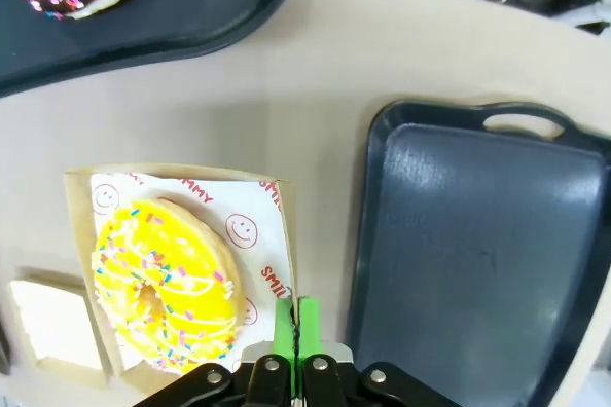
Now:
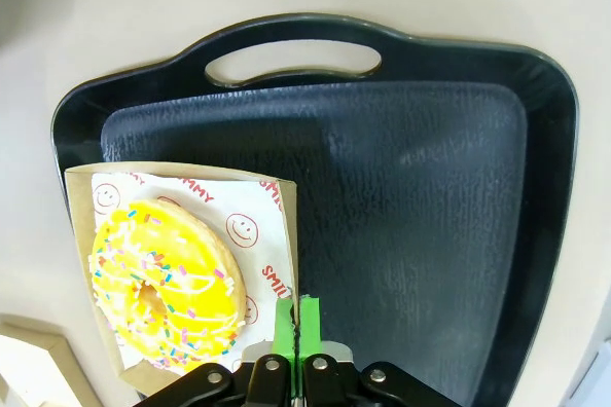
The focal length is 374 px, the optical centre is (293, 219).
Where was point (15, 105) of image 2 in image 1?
[293, 91]
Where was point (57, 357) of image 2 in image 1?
hidden
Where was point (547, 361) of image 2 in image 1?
[595, 320]
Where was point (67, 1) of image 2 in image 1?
[372, 28]
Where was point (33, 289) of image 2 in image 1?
hidden
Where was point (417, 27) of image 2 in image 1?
[570, 117]
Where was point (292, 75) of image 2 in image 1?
[518, 131]
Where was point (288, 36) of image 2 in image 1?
[537, 115]
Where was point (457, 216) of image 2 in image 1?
[571, 220]
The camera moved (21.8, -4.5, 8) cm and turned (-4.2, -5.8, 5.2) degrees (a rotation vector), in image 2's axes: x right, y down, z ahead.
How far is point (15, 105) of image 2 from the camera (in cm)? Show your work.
Match in image 1: (293, 91)
Lens distortion: too large to triangulate
Estimated depth ≈ 20.7 cm
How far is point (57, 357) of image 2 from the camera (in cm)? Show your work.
Match in image 1: hidden, so can't triangulate
Estimated depth ≈ 28.0 cm
